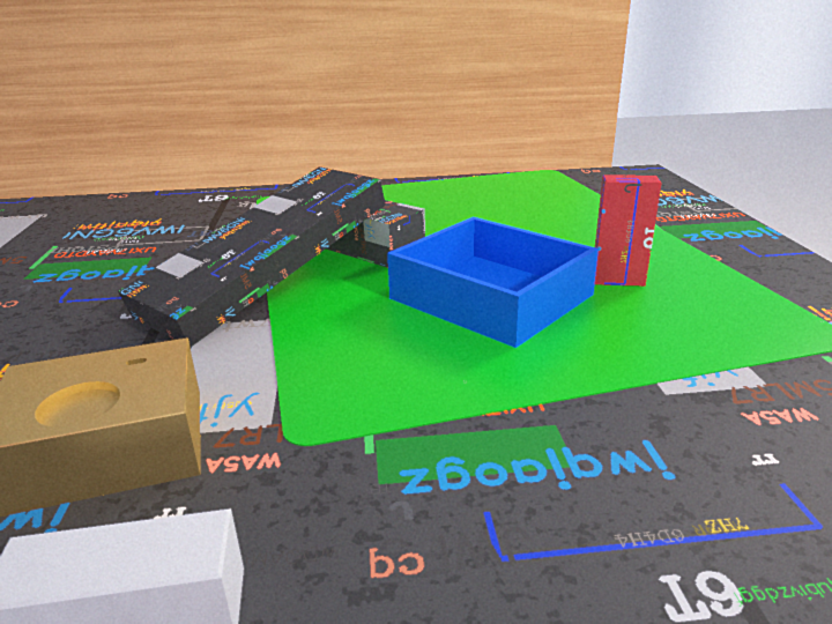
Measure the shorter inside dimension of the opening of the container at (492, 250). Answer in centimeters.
9.1
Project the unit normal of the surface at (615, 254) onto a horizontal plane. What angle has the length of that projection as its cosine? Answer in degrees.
0
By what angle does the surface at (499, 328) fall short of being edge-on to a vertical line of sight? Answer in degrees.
0
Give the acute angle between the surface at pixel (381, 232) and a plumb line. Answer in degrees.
0
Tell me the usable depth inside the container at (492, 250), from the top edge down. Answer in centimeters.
3.2
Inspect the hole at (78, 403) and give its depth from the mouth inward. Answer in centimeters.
0.5
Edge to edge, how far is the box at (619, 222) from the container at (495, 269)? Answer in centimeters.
1.5
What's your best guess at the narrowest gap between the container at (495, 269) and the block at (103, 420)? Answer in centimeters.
15.7
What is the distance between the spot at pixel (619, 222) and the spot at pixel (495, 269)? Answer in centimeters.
10.0
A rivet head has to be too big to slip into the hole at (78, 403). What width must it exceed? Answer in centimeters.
3.6
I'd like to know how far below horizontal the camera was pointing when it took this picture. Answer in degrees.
27
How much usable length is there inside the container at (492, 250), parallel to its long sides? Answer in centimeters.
10.3
